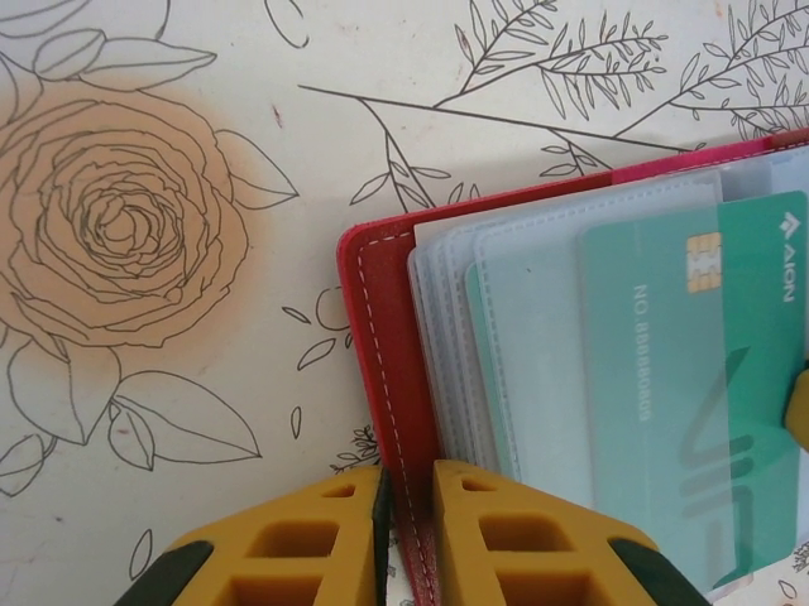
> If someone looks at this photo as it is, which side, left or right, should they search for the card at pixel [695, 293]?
right
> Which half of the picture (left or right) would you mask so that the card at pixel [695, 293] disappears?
right
